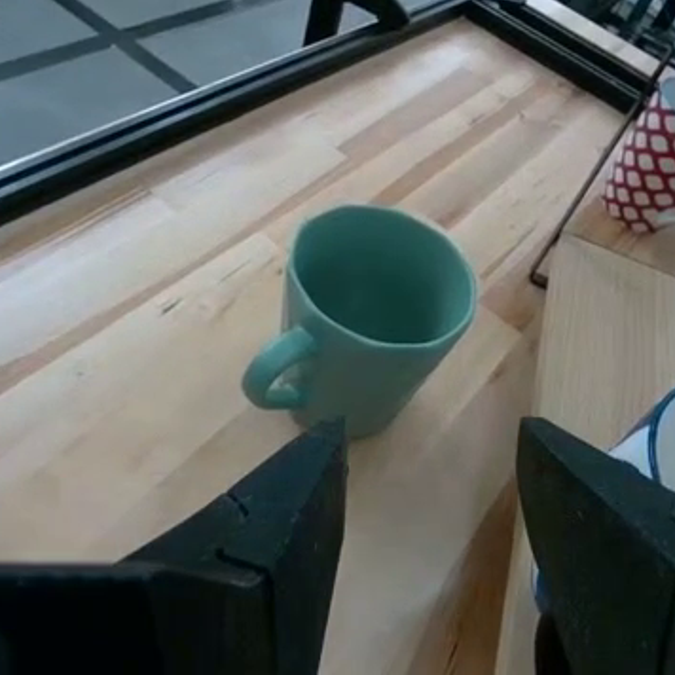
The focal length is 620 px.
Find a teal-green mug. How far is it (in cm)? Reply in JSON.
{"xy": [372, 315], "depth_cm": 35.4}
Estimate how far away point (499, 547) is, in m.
0.321
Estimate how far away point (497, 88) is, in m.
0.624
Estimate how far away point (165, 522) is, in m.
0.284
